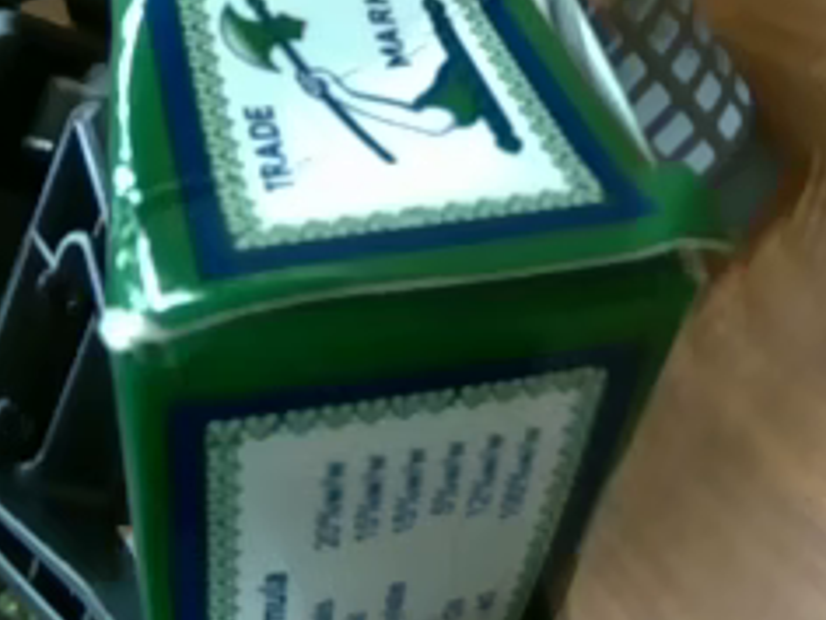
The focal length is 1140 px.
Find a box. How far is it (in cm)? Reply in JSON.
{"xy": [407, 236], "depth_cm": 5.1}
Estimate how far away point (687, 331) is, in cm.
59.8
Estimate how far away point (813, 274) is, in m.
0.56
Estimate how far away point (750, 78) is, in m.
0.71
